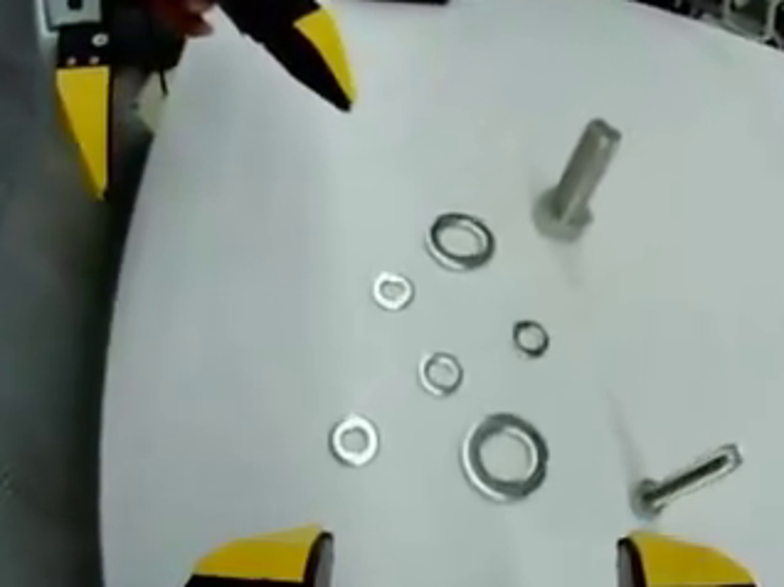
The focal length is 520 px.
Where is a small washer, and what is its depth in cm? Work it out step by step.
Location: (452, 225)
Edges: (427, 241), (494, 241)
Span in the image = 494 - 427 = 67 px
Real span ~ 3.4 cm
Depth = focal length * real span / span in the image = 520 * 3.4 / 67 = 26.4 cm
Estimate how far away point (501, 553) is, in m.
0.18
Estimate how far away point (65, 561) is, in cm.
13.9
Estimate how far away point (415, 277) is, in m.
0.24
